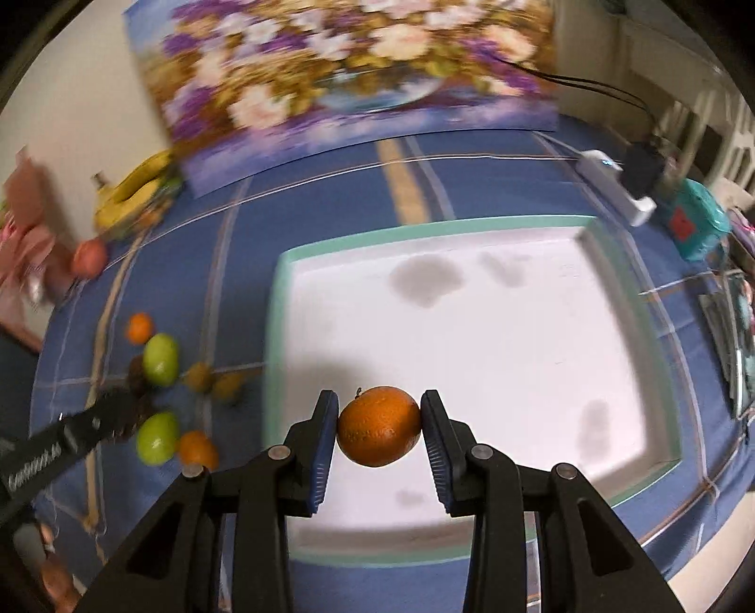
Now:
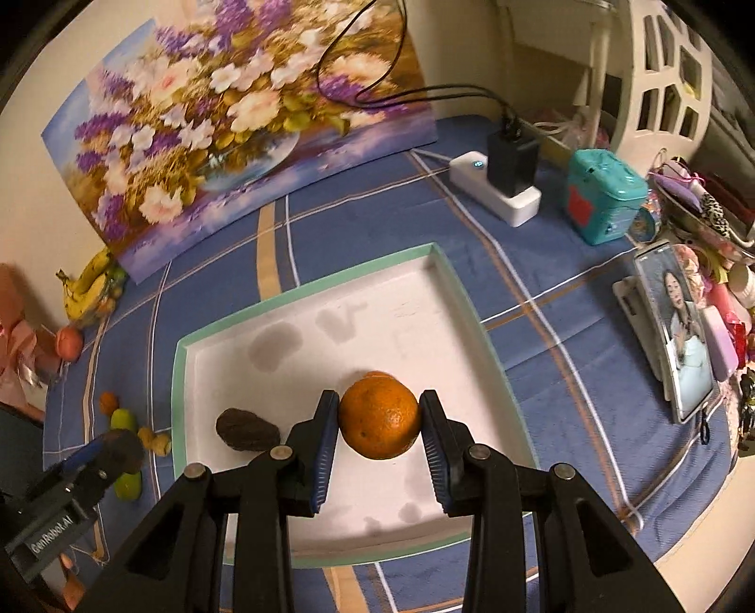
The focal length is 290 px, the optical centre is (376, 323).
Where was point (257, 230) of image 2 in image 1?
[380, 159]
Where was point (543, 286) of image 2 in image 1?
[660, 281]
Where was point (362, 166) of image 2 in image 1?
[489, 131]
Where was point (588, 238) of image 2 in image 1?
[683, 253]
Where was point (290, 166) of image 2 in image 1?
[421, 108]
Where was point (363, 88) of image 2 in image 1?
[510, 61]
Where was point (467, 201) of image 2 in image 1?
[595, 192]
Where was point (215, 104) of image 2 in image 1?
[360, 21]
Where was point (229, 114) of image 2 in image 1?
[372, 36]
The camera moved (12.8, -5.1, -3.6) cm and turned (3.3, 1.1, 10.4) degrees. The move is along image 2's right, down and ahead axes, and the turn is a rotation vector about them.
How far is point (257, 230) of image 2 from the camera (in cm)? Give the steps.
Same point in image 1: (380, 159)
Lens distortion: too large to triangulate
Depth by eye: about 36.2 cm
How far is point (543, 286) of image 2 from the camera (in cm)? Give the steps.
Same point in image 1: (660, 281)
Lens distortion: too large to triangulate
Depth by eye: about 23.7 cm
